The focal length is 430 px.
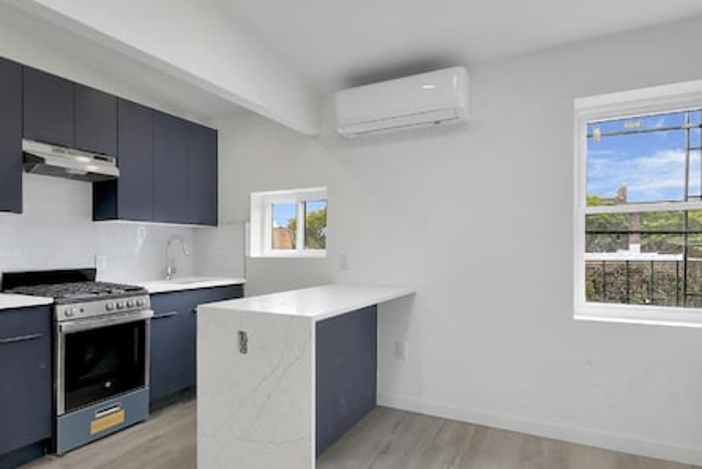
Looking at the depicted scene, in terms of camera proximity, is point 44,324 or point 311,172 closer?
point 44,324

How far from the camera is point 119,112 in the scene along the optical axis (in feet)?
10.2

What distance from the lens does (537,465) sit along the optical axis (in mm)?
2335

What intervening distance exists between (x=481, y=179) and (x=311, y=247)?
1.58m

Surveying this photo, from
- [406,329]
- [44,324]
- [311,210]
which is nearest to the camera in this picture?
[44,324]

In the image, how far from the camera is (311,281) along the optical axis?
3.55m

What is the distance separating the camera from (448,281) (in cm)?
300

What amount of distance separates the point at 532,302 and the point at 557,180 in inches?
30.6

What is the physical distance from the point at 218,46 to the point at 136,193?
4.67 ft

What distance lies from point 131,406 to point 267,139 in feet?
7.61

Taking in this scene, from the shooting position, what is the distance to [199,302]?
3.35 m

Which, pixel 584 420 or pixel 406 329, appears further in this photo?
pixel 406 329

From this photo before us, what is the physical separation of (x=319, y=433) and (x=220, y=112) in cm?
296

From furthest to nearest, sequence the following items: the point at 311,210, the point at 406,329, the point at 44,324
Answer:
the point at 311,210, the point at 406,329, the point at 44,324

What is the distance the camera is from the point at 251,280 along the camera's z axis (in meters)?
3.82

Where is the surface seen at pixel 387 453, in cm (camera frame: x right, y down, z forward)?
(21, 127, 244)

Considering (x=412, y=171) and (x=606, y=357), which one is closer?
(x=606, y=357)

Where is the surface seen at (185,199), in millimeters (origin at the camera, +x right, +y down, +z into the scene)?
(-1429, -292, 3662)

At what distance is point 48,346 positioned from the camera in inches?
91.8

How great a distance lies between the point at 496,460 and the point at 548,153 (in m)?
1.85

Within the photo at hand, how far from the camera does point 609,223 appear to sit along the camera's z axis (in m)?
2.77

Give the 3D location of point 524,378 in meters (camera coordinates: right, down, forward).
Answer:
(1.11, 0.93, 2.75)

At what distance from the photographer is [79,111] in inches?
112
